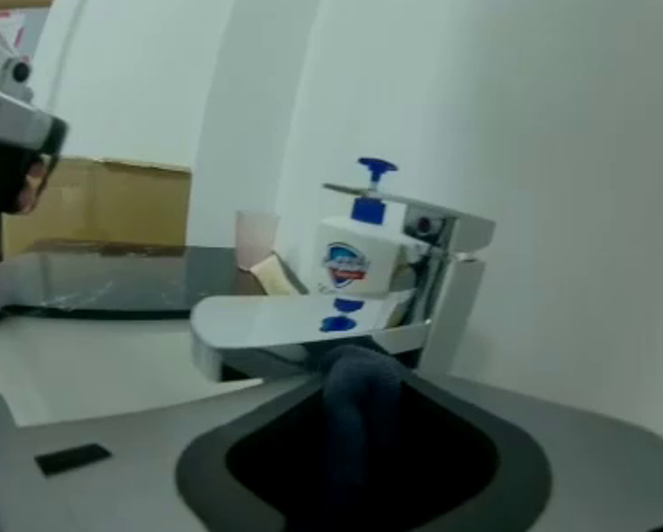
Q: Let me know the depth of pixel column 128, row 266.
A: 394 millimetres
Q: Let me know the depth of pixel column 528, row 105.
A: 151 millimetres
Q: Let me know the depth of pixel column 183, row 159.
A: 800 millimetres
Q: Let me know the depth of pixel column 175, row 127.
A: 757 millimetres
